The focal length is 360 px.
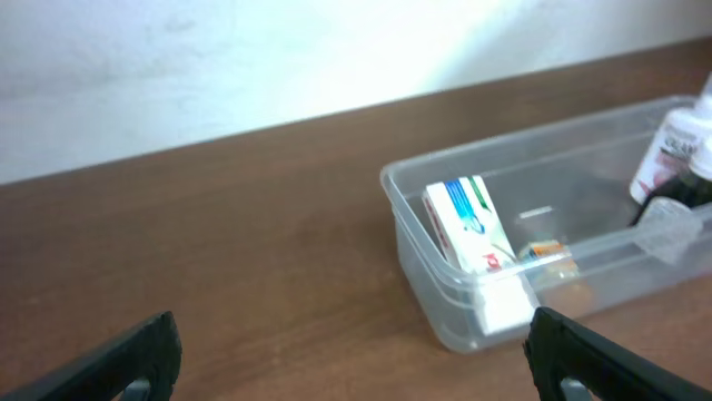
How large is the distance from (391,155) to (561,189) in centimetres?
21.2

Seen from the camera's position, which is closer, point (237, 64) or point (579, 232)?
point (579, 232)

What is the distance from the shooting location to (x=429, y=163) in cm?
30.1

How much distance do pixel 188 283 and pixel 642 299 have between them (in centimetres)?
39.9

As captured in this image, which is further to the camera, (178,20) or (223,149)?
(223,149)

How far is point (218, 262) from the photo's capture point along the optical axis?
36.4 cm

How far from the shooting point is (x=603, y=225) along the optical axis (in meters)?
0.358

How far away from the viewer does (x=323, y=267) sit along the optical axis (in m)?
0.347

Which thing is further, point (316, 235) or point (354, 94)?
point (354, 94)

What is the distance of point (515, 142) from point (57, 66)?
1.835 feet

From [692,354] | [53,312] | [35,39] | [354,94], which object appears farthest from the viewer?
[354,94]

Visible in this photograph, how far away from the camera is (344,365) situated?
0.886 feet

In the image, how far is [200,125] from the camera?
1.826 feet

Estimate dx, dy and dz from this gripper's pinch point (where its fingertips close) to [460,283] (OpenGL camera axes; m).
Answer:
(0.059, -0.013, -0.110)

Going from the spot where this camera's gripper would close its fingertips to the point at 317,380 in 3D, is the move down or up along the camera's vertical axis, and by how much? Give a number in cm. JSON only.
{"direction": "down", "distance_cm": 9.7}

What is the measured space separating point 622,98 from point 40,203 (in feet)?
2.841

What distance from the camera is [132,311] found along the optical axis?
12.81 inches

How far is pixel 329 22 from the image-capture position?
52.5cm

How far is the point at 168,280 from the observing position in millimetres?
351

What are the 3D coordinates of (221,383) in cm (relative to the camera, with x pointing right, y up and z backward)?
(-10.1, -13.5, -26.6)

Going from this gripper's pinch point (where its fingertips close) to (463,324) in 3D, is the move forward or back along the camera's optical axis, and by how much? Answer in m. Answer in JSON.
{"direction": "forward", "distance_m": 0.147}

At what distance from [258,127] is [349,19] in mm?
218

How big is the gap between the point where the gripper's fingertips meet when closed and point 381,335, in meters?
0.206

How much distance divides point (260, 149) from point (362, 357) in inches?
14.18

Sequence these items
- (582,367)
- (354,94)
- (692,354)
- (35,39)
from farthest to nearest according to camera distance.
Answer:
(354,94), (35,39), (692,354), (582,367)

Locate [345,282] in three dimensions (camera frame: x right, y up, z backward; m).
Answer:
(-0.011, -0.074, -0.332)

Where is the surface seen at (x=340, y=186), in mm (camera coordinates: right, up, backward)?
(-21, 18, -448)
